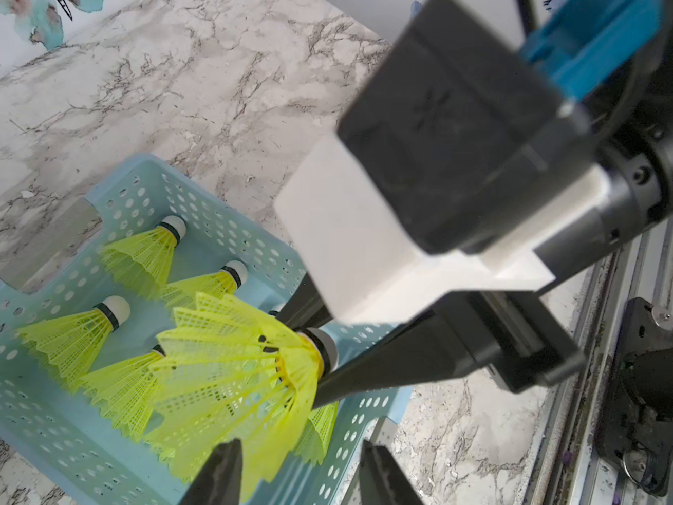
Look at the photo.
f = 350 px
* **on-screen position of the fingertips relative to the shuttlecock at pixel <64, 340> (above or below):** below
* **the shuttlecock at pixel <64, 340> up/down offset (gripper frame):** 9.1 cm down
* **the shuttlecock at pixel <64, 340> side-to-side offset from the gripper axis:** 18.7 cm to the left
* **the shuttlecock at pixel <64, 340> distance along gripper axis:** 16.0 cm
